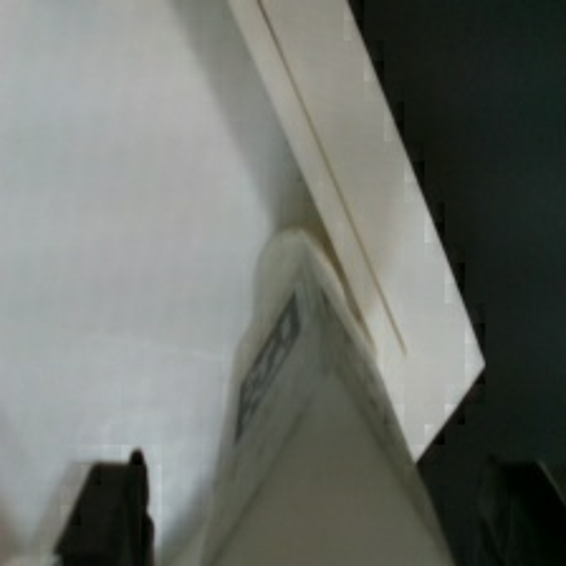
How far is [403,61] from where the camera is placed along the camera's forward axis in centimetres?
14.8

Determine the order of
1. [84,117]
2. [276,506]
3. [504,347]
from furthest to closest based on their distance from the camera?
[504,347]
[84,117]
[276,506]

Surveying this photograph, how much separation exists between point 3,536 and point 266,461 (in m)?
0.149

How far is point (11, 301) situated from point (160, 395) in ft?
0.187

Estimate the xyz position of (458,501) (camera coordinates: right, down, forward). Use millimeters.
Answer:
(73, 54, 171)

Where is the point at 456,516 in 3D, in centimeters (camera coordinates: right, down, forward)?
(7.2, 5.7, 17.2)

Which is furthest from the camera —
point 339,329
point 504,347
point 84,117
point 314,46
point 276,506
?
point 504,347

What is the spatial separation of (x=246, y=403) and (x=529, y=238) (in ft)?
0.419

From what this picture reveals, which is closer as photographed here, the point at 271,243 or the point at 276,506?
the point at 276,506

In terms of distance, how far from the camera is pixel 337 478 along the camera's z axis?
63 millimetres

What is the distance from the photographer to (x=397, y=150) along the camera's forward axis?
0.124 metres

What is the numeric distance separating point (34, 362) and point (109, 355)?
2.8 cm

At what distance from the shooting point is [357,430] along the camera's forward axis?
2.44 inches

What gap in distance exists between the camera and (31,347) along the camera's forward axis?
0.492 ft

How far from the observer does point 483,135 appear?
0.153m

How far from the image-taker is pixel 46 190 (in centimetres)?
14.4

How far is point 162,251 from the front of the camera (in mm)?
149

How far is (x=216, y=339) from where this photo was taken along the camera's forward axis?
154mm

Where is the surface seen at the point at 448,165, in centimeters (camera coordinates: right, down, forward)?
(6.2, -2.4, 15.4)

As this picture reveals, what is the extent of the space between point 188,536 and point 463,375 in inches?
4.38

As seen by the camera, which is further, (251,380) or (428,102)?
(428,102)

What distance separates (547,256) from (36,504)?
21.0cm
